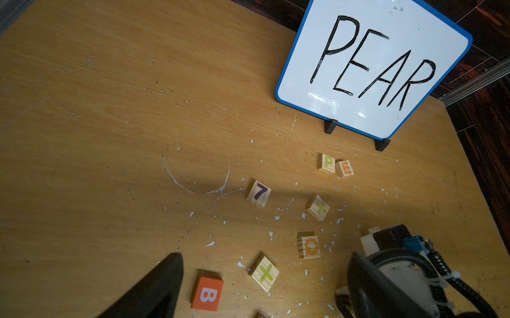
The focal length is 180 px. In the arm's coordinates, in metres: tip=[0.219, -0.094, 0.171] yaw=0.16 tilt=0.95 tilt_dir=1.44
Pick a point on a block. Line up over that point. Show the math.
Block: pixel (206, 300)
Spot straight below the gripper: (211, 252)
Gap right in the image ≈ -0.003 m
Gap up in the image ≈ -0.048 m
Image right, in the arm's axes = (cos(yaw), sin(yaw)) = (cos(0.16), sin(0.16)) = (0.987, 0.159)
Image up, in the arm's axes = (-sin(yaw), cos(yaw)) = (-0.159, 0.987)
Move = gap right * image right + gap up * image up = -0.003 * (0.987, 0.159) + (-0.048) * (-0.159, 0.987) = (0.005, -0.048) m
Goal = tip + move = (0.219, -0.094) + (0.005, -0.048) = (0.224, -0.142) m
Length of the move = sqrt(0.005^2 + (-0.048)^2) = 0.048 m
Lined up to begin with (within 0.02 m)? 0.048 >= 0.02, so no
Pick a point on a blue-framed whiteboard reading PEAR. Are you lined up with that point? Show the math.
Blue-framed whiteboard reading PEAR: pixel (374, 52)
Spot straight below the gripper: (211, 252)
Gap right in the image ≈ 0.232 m
Gap up in the image ≈ 0.300 m
Image right, in the arm's axes = (cos(yaw), sin(yaw)) = (cos(0.16), sin(0.16)) = (0.987, 0.159)
Image up, in the arm's axes = (-sin(yaw), cos(yaw)) = (-0.159, 0.987)
Move = gap right * image right + gap up * image up = 0.232 * (0.987, 0.159) + 0.300 * (-0.159, 0.987) = (0.181, 0.333) m
Goal = tip + move = (0.219, -0.094) + (0.181, 0.333) = (0.400, 0.239) m
Length of the move = sqrt(0.181^2 + 0.333^2) = 0.379 m
Lined up (within 0.02 m)? 0.379 >= 0.02, so no
